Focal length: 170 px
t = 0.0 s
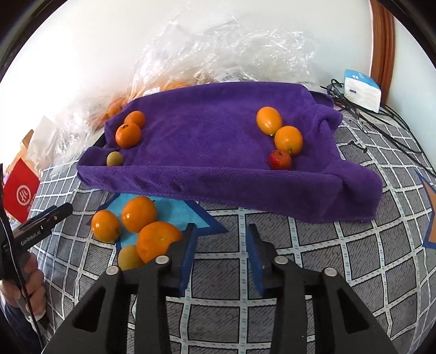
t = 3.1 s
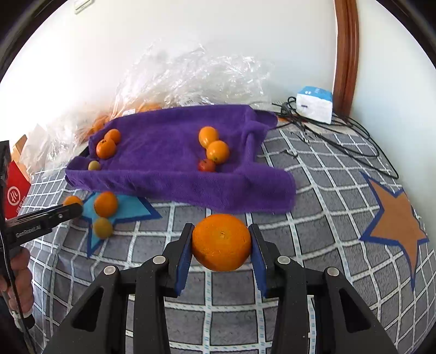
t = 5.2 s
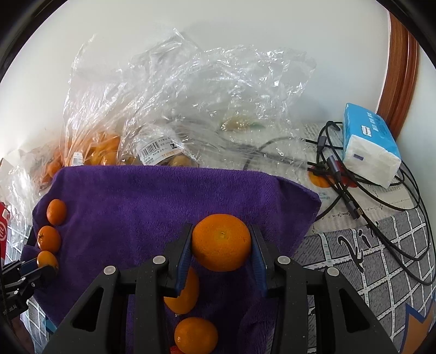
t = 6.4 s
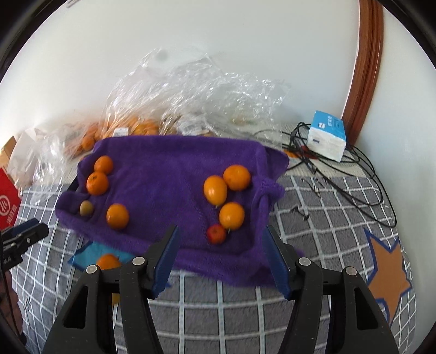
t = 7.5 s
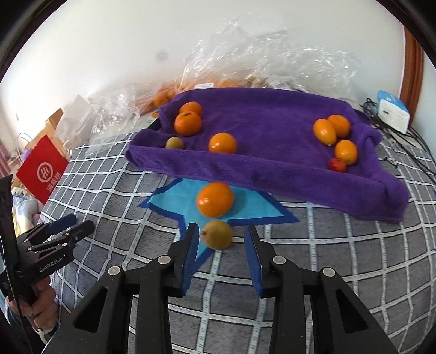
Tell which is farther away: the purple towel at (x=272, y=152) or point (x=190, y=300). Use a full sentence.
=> When the purple towel at (x=272, y=152) and point (x=190, y=300) are compared by camera distance, the farther is the purple towel at (x=272, y=152).
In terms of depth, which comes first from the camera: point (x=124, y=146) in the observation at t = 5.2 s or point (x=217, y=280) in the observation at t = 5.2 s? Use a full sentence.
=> Of the two, point (x=124, y=146) in the observation at t = 5.2 s and point (x=217, y=280) in the observation at t = 5.2 s, the one nearest the camera is point (x=217, y=280) in the observation at t = 5.2 s.
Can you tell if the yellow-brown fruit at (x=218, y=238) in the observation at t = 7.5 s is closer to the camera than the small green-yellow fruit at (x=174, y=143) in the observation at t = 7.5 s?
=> yes
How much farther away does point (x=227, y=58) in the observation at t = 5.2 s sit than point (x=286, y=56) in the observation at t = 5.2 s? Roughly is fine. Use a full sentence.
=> Measured from the camera, point (x=227, y=58) in the observation at t = 5.2 s sits behind point (x=286, y=56) in the observation at t = 5.2 s by 26 mm.
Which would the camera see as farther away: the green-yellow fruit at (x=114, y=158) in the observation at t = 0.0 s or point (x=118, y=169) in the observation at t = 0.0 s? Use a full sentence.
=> Looking at the green-yellow fruit at (x=114, y=158) in the observation at t = 0.0 s and point (x=118, y=169) in the observation at t = 0.0 s, the one further back is the green-yellow fruit at (x=114, y=158) in the observation at t = 0.0 s.
